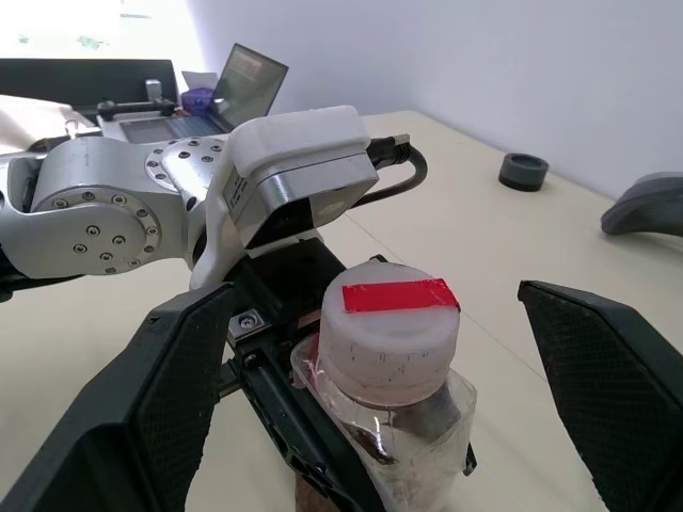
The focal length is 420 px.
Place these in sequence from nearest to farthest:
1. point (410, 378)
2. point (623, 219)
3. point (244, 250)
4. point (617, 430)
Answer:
point (617, 430), point (410, 378), point (244, 250), point (623, 219)

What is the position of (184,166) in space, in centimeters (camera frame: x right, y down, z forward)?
(-7.6, -4.4, 21.0)

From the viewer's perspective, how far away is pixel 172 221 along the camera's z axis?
0.684 feet

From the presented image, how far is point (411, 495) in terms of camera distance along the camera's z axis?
122 millimetres

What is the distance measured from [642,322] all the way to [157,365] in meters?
0.081

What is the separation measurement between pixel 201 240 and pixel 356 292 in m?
0.105

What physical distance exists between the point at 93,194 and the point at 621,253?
544mm

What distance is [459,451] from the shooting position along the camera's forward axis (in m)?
0.127

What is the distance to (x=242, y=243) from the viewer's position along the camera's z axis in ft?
0.487

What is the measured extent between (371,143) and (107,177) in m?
0.125

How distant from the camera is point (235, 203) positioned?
0.135m

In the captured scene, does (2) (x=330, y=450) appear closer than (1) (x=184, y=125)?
Yes

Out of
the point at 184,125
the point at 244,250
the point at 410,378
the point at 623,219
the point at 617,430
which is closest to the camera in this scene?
the point at 617,430

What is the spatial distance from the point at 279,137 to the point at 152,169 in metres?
0.121

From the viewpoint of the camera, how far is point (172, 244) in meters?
0.217

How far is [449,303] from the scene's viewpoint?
0.118 meters

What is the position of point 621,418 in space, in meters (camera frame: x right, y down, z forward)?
(0.046, 0.027, 0.068)

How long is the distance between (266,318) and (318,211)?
0.046 m

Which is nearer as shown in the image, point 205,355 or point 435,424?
point 205,355

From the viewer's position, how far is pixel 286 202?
11.7cm

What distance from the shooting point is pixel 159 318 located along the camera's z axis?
0.247 feet

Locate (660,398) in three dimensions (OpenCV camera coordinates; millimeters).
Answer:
(47, 21, 60)

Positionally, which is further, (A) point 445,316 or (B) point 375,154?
(B) point 375,154
